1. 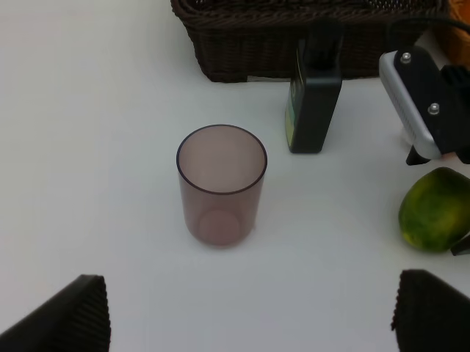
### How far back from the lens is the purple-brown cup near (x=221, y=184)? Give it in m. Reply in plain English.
Roughly 0.415 m.

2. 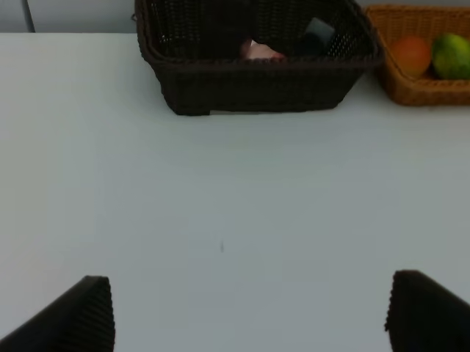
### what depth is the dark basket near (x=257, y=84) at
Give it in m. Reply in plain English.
Estimated at 0.532 m.

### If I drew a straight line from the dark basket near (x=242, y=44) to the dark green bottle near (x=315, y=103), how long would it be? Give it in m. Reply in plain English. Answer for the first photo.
Close to 0.144 m.

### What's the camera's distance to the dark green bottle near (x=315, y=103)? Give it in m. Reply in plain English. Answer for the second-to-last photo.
0.442 m or so.

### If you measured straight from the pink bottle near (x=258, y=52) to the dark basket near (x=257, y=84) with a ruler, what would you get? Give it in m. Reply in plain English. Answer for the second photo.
Best guess: 0.109 m.

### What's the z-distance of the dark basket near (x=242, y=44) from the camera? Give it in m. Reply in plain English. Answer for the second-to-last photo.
0.534 m from the camera.

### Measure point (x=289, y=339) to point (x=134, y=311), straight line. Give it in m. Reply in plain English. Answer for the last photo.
I'd say 0.147 m.

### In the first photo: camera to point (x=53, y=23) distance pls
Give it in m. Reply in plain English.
It's roughly 0.659 m from the lens.

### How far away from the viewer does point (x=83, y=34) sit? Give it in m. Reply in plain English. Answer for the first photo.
About 0.646 m.

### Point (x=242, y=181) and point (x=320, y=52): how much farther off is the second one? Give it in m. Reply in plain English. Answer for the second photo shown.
Point (x=320, y=52) sits 0.120 m further back.

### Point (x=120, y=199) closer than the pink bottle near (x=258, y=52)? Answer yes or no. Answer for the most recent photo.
Yes

